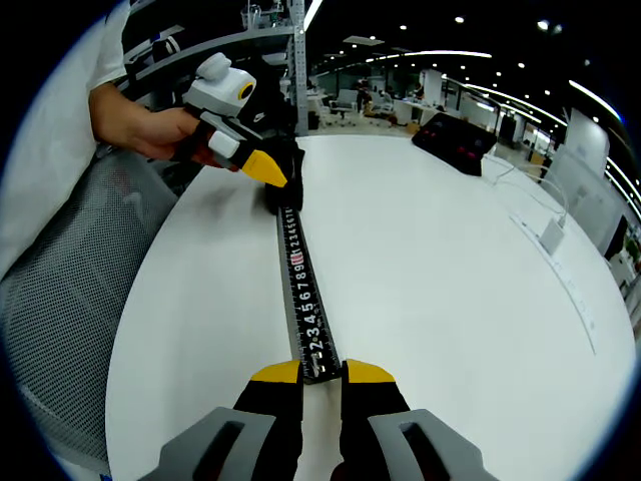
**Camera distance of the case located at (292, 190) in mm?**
~242 mm

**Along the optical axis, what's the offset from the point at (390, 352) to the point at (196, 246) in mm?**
~86 mm

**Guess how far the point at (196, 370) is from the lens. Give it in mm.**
~122 mm

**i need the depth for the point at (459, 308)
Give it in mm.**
~159 mm

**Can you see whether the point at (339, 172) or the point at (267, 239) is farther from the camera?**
The point at (339, 172)

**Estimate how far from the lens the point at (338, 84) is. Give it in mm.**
~4063 mm

